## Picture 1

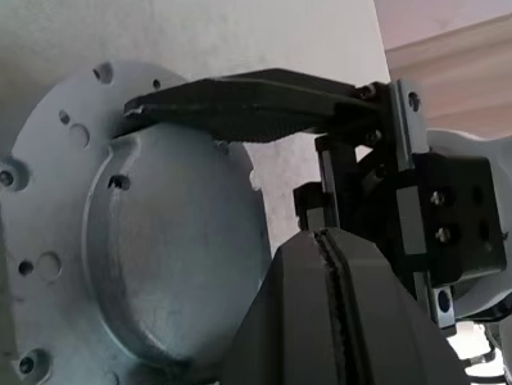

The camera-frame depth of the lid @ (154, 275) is 12.0 cm.
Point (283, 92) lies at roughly 13.6 cm from the camera.
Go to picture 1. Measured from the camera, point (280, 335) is 6.4 cm away.
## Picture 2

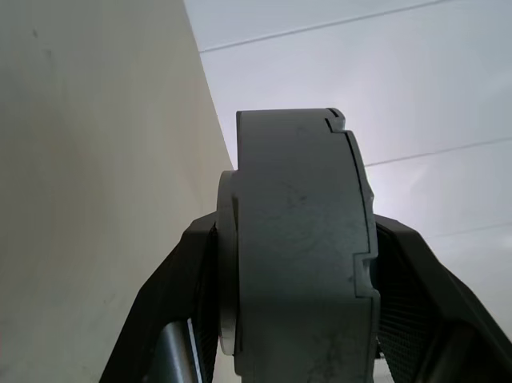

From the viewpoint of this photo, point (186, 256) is 7.1 cm away.
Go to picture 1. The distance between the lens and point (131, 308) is 11.3 cm.
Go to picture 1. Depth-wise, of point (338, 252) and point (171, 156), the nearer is point (338, 252).
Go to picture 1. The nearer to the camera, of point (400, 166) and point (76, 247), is point (76, 247).
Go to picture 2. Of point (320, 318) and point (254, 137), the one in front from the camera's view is point (320, 318).
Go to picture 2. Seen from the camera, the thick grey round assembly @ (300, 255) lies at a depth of 6.8 cm.
